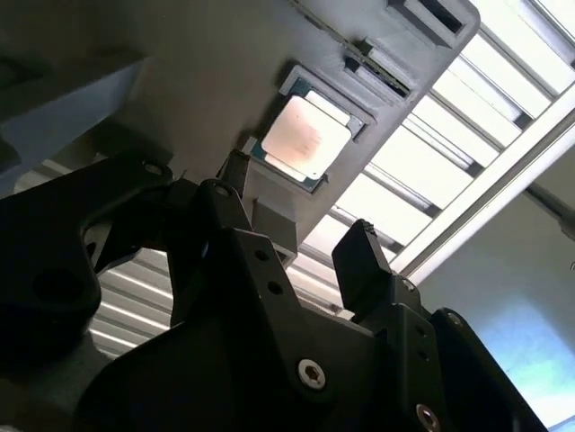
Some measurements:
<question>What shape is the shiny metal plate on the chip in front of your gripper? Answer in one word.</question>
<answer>Square</answer>
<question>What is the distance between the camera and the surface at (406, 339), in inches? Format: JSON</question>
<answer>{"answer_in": 3.3}</answer>
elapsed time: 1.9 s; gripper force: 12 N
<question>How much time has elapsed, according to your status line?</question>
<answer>The elapsed time is 1.9 s.</answer>
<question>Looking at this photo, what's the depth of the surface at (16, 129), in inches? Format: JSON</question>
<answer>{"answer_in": 3.9}</answer>
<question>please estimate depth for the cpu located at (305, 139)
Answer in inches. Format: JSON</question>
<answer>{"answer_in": 8.1}</answer>
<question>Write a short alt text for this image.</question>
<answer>A black robotic gripper close to a shiny processor chip on a grey plastic holder.</answer>
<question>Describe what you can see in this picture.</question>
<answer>Black gripper fingers reach toward a computer chip with a shiny metal top, sitting on a grey plastic part above a ribbed, brightly lit surface.</answer>
